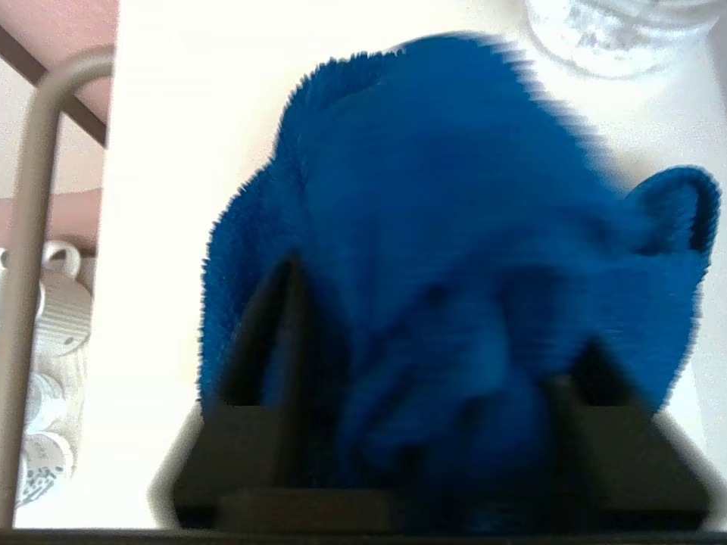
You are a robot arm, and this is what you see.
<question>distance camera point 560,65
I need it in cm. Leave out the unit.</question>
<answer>18.4</answer>
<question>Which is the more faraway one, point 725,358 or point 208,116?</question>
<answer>point 208,116</answer>
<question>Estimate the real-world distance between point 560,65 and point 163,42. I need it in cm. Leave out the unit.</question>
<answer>15.1</answer>
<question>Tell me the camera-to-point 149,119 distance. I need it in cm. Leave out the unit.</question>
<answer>18.4</answer>
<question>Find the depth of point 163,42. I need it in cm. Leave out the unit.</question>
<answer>19.2</answer>
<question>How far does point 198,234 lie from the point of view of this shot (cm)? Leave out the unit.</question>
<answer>17.2</answer>
